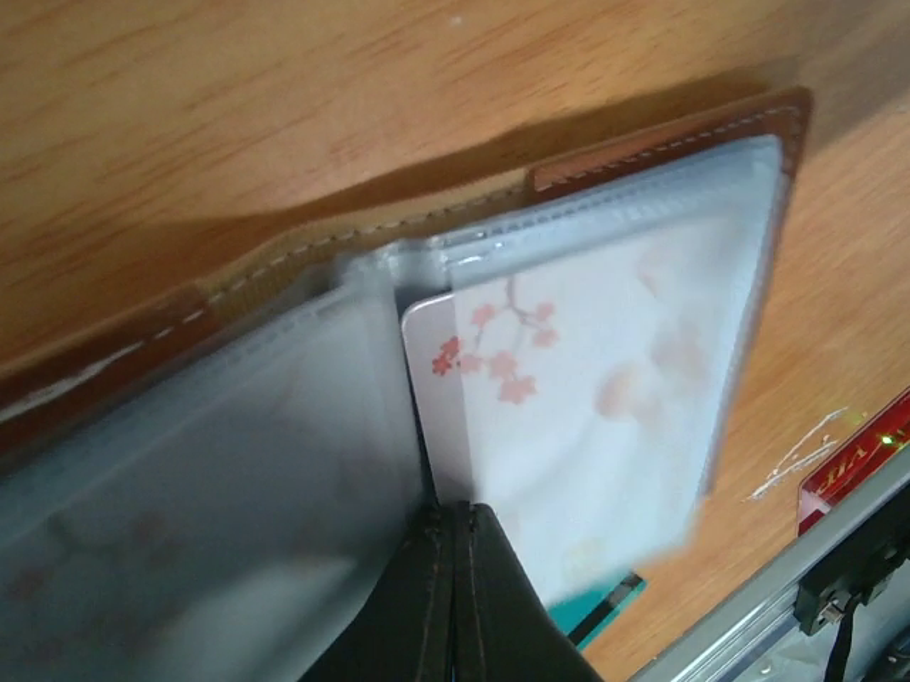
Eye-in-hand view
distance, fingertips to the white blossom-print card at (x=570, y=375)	3.4 centimetres
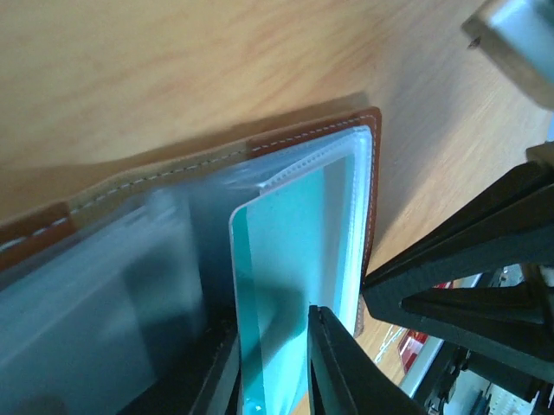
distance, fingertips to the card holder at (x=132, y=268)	4.4 centimetres
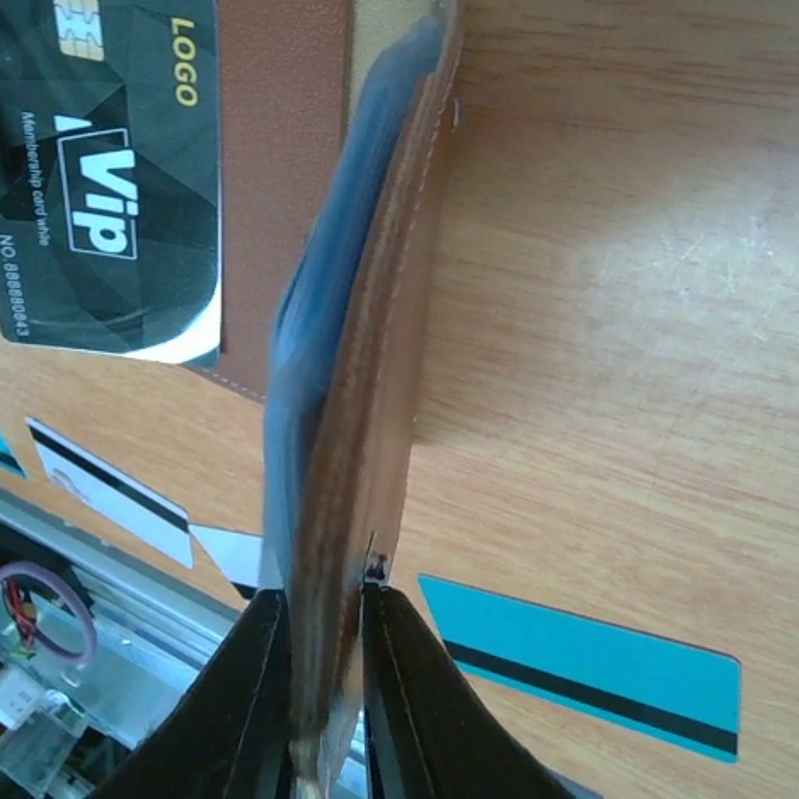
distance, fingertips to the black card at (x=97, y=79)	10.5 centimetres
